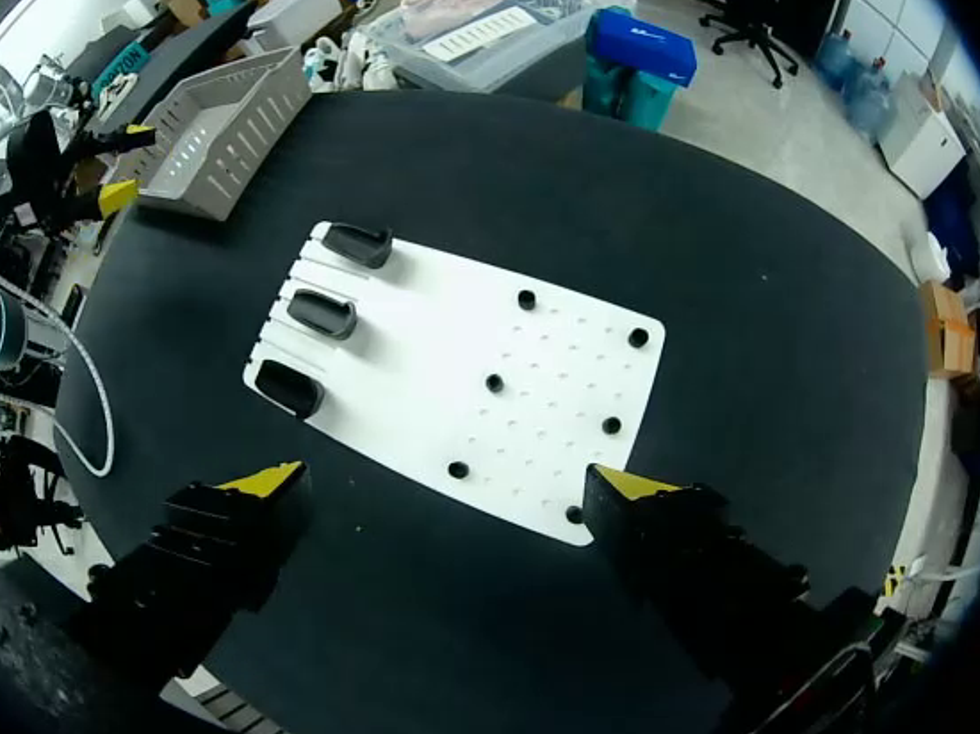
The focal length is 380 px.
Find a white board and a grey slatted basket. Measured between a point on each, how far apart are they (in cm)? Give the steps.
White board: at (442, 321), depth ≈ 26.4 cm
Grey slatted basket: at (212, 107), depth ≈ 48.8 cm
Difference in the image plane ≈ 57.5 cm
Depth difference = 48.8 - 26.4 = 22.4 cm
Straight-line distance = √(difference in the image plane² + depth difference²) = √(57.5² + 22.4²) = 61.7 cm
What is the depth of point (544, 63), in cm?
52.4
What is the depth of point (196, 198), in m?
0.317
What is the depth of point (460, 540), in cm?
22.3
